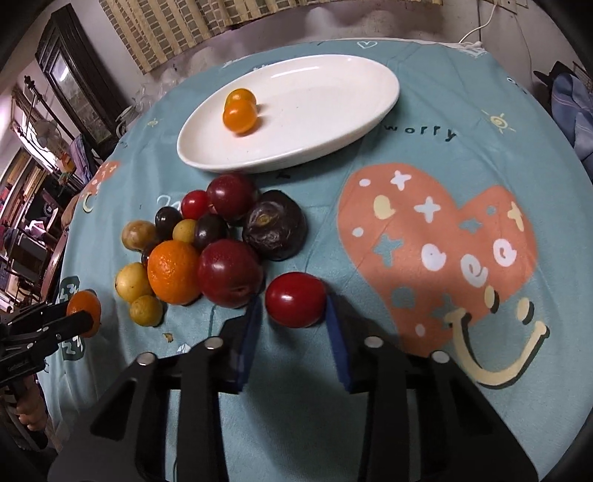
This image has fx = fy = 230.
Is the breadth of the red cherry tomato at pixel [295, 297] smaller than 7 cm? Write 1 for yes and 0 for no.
1
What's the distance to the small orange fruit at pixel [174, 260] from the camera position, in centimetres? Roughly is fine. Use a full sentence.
From the lens, the small orange fruit at pixel [174, 260] is about 13 cm away.
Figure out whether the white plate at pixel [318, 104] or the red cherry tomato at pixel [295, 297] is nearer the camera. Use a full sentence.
Out of the red cherry tomato at pixel [295, 297] and the white plate at pixel [318, 104], closest to the camera is the red cherry tomato.
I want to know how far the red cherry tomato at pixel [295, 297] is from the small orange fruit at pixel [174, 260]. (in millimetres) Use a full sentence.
The segment joining the red cherry tomato at pixel [295, 297] and the small orange fruit at pixel [174, 260] has a length of 81 mm.
